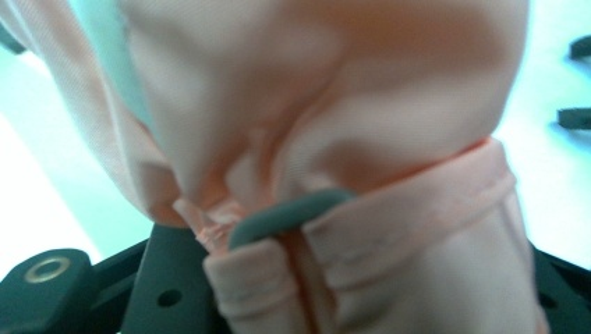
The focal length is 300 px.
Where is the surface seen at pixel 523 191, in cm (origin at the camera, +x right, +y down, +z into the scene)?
(20.8, 2.2, 27.4)

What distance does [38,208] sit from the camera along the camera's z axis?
9.89 inches

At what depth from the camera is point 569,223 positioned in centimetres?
26.7

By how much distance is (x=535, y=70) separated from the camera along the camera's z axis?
309 mm

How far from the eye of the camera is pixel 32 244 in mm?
240

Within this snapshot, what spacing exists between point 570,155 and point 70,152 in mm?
461

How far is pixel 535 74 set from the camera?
12.11 inches

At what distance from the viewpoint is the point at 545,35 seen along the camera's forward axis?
32.0 cm

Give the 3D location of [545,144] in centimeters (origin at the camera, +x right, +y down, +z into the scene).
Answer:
(23.9, -2.2, 28.7)

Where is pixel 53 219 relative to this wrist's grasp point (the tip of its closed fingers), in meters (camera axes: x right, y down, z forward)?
(-0.210, 0.036, 0.135)

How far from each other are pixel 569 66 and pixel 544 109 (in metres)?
0.062

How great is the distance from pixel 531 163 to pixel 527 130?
0.111 ft

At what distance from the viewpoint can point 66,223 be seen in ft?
0.812

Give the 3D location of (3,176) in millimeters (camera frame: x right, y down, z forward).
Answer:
(-252, 8, 259)

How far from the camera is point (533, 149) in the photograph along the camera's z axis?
0.937 feet

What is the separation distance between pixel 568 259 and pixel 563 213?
0.131 ft

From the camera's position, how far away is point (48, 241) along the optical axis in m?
0.241

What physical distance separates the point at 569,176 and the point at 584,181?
14mm

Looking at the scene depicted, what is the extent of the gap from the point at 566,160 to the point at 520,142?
44 mm
